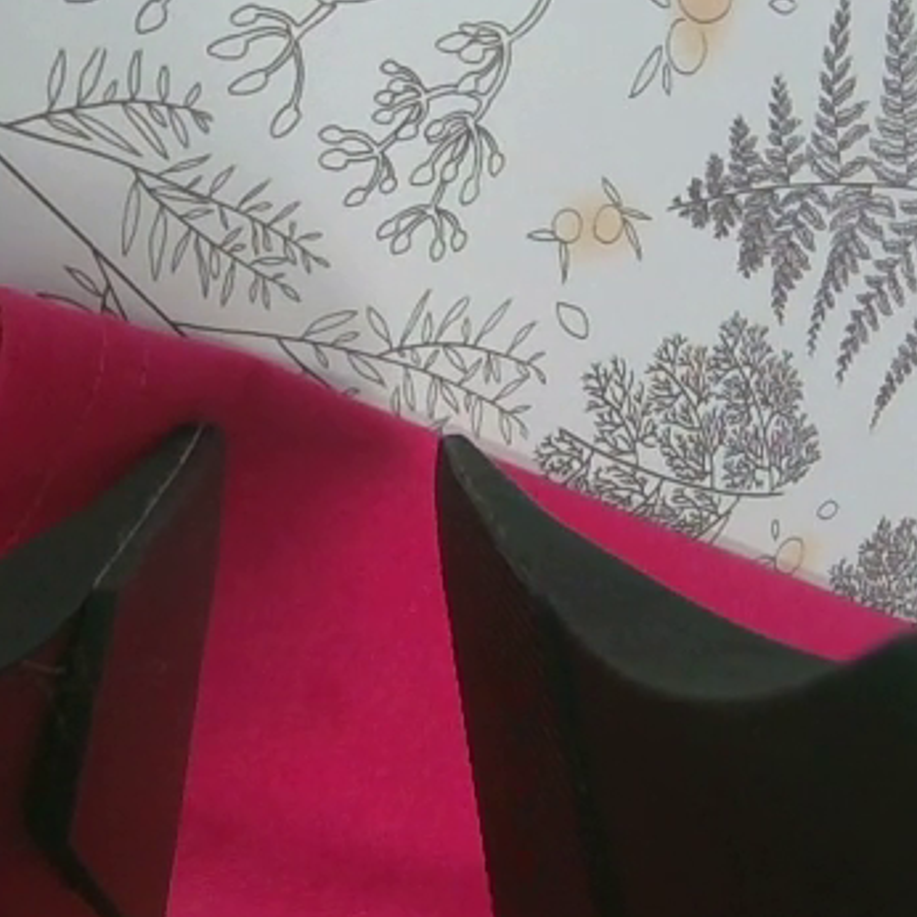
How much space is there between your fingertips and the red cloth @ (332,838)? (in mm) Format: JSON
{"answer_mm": 73}
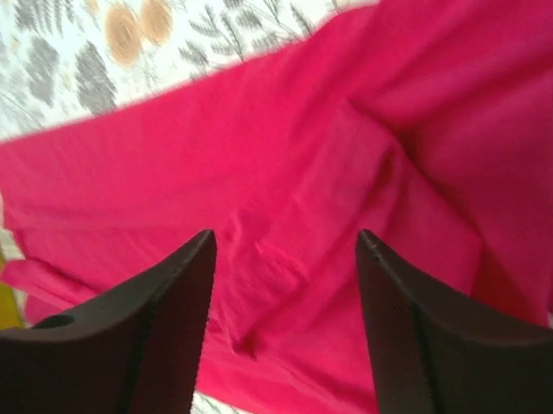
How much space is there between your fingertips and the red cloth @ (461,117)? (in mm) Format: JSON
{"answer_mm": 75}
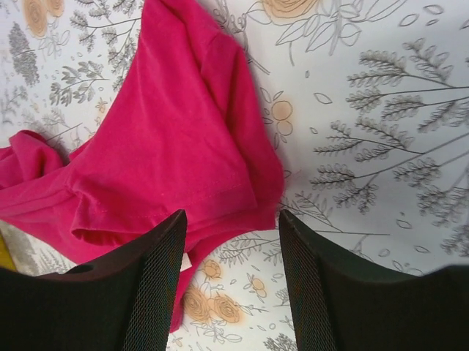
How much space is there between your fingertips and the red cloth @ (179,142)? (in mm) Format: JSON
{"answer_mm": 69}
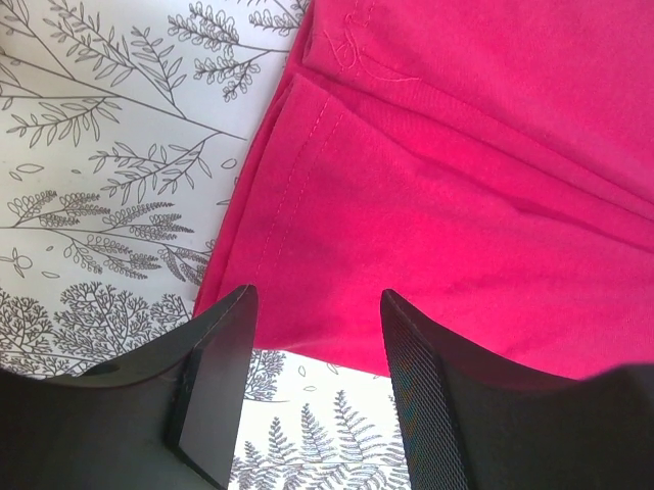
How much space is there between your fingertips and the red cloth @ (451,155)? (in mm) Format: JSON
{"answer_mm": 88}
